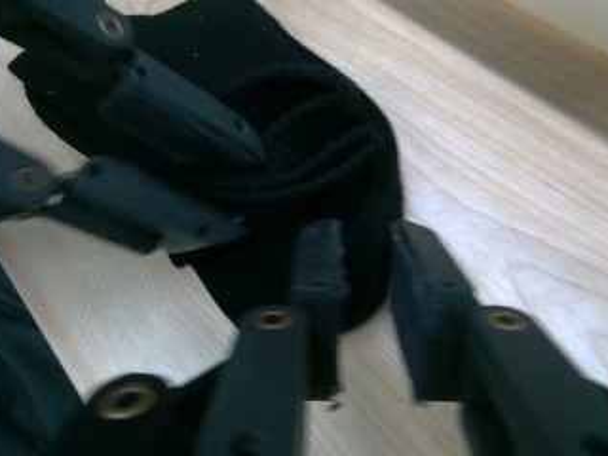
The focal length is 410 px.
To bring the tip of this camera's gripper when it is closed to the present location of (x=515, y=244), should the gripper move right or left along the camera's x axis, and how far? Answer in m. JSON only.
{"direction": "right", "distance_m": 0.050}

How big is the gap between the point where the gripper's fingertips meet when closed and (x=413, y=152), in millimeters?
49

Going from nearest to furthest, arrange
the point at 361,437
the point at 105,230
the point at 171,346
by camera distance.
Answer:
the point at 105,230
the point at 361,437
the point at 171,346

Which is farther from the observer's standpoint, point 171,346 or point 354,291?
point 171,346

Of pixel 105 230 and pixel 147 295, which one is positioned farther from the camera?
pixel 147 295

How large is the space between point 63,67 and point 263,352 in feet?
0.302

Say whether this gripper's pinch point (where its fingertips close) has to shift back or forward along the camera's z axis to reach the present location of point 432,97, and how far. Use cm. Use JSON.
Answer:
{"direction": "forward", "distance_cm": 3.2}

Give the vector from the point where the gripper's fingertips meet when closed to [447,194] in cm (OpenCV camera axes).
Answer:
(3.2, -1.7, 2.1)

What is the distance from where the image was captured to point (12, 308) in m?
0.234

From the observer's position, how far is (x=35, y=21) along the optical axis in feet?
0.325

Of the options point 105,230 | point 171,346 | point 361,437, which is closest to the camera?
point 105,230

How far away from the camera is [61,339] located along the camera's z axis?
0.531 feet

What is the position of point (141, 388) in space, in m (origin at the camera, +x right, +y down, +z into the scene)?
(-0.021, 0.021, 0.056)

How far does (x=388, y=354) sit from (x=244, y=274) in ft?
0.166

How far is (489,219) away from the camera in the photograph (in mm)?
127

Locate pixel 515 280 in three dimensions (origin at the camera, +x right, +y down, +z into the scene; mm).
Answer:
(64, 16, 120)

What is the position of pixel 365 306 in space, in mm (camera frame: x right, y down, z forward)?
(17, 21, 110)

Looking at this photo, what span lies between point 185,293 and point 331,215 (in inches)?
2.85

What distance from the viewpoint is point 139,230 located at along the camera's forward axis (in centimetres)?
10.0

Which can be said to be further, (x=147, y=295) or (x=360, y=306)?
(x=147, y=295)

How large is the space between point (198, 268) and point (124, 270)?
51 millimetres

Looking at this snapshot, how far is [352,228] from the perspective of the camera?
0.337 feet

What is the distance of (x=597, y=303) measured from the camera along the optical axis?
11.2 cm

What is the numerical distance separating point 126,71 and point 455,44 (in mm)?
112

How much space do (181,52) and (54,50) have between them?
53 mm

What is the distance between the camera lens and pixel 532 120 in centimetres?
13.1

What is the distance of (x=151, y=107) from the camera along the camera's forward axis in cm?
10.4
